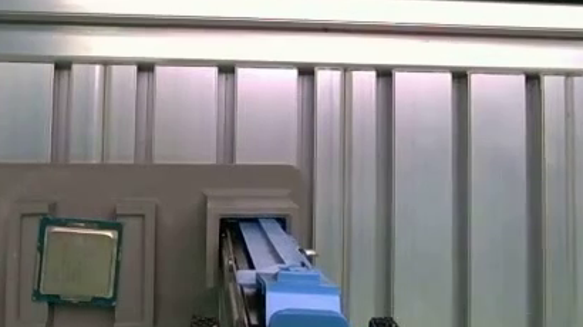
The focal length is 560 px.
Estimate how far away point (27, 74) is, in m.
0.268
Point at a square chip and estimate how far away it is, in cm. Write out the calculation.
Location: (77, 249)
Opposite edges: (75, 304), (81, 220)
Span in the image = √((81 - 75)² + (304 - 220)²) = 84 px
Physical span ≈ 3.7 cm
Distance from the camera = focal length · physical span / span in the image = 560 · 3.7 / 84 = 24.7 cm
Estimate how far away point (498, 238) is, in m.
0.283
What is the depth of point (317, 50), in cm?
28.2
